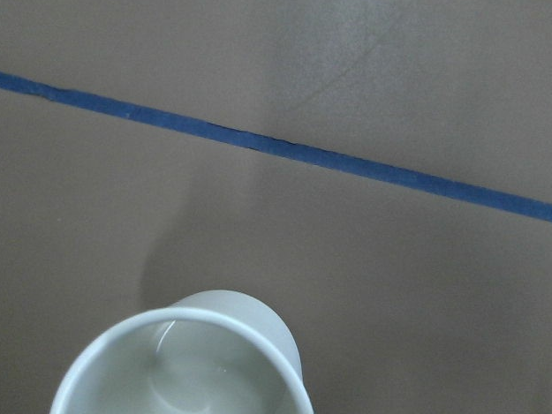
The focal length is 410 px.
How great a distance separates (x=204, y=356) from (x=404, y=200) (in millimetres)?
141

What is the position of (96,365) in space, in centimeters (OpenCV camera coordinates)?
(-6.8, 6.0, 15.4)

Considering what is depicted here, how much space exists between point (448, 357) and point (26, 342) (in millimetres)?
238

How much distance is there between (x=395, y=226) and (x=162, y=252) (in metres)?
0.133

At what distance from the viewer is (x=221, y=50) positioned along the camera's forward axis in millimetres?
241

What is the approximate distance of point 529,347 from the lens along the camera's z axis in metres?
0.223

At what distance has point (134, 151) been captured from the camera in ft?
0.783

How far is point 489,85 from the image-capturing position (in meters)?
0.233

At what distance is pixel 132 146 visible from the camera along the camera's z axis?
23.9cm

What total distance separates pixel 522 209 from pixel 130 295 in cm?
22.6

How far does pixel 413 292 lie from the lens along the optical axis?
0.745 feet

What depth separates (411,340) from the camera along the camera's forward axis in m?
0.225

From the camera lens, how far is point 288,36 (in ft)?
0.787

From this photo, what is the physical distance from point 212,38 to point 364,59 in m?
0.090

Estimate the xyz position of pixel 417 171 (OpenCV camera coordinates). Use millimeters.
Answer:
(80, -20, 231)

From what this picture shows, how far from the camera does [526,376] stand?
22.2 centimetres

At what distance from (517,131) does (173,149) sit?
0.197 meters

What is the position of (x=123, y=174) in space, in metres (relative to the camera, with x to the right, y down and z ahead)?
(-0.089, -0.019, 0.238)
